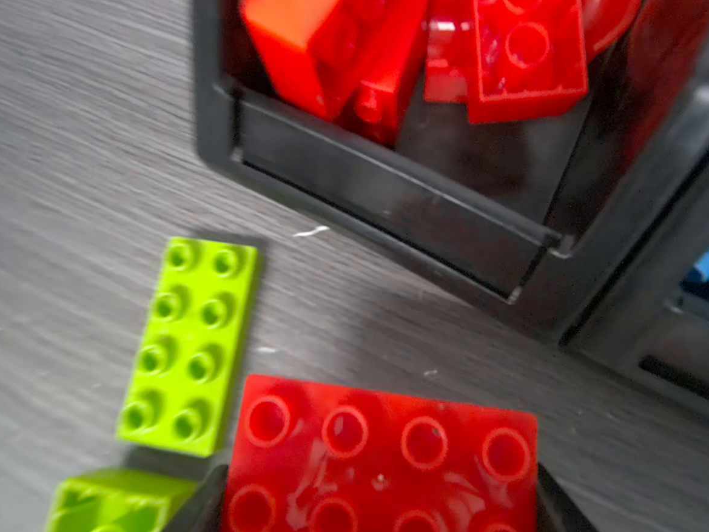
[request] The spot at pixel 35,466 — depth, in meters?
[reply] approximately 0.146 metres
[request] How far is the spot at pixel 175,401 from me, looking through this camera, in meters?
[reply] approximately 0.135 metres
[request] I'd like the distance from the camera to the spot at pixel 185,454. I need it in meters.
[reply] approximately 0.140 metres
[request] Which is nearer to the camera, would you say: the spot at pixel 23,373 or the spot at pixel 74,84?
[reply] the spot at pixel 23,373
